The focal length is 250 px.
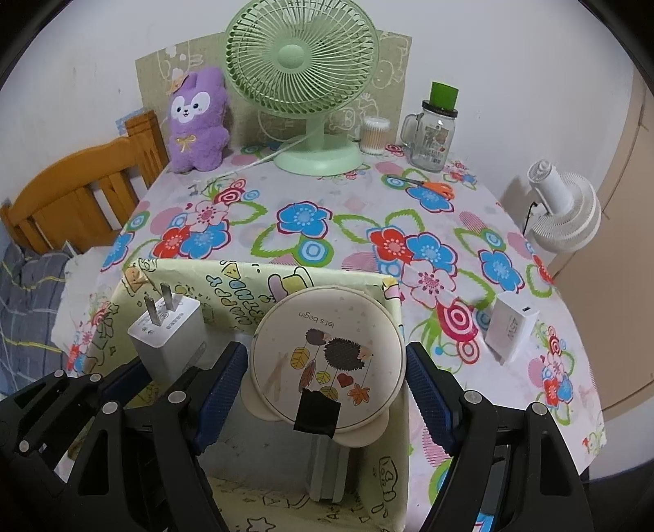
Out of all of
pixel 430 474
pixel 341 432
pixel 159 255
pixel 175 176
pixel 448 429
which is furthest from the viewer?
pixel 175 176

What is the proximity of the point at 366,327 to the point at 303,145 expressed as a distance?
1.408ft

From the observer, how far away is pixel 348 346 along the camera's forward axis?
114 millimetres

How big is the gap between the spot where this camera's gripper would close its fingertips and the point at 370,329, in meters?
0.027

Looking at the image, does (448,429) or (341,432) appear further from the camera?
(341,432)

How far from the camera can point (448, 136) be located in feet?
1.262

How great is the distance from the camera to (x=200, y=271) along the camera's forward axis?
0.153 meters

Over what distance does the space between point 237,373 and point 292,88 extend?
13.26 inches

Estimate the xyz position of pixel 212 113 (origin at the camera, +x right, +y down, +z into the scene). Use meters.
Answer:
(-0.210, -0.313, 0.361)

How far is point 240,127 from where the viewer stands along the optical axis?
46.7 centimetres

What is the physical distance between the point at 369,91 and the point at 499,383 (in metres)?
0.574

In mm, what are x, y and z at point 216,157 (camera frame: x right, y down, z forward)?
(-212, -241, 421)

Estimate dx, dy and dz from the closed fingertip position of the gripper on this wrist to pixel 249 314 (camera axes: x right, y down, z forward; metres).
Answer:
(-0.058, -0.011, 0.054)

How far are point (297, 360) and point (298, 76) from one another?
0.328m

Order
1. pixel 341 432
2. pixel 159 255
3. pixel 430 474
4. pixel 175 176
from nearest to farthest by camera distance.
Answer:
pixel 341 432
pixel 430 474
pixel 159 255
pixel 175 176

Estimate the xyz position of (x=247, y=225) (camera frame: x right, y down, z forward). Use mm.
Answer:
(-105, -74, 322)

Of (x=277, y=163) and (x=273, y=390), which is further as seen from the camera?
(x=277, y=163)

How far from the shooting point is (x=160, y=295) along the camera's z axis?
0.176 m

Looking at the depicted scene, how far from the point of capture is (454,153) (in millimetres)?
554

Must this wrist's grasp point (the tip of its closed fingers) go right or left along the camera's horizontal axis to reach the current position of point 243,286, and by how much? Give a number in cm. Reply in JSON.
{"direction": "left", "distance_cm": 5.5}

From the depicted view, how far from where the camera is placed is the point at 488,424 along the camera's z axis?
2.17 inches

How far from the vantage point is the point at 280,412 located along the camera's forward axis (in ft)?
0.320

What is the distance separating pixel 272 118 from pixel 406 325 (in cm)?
49.9

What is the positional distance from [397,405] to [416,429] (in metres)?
0.106

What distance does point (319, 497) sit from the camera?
4.26 inches

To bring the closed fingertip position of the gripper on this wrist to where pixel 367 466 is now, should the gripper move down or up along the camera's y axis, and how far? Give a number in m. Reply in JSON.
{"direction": "down", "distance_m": 0.074}

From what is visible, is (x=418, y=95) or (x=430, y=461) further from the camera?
(x=418, y=95)
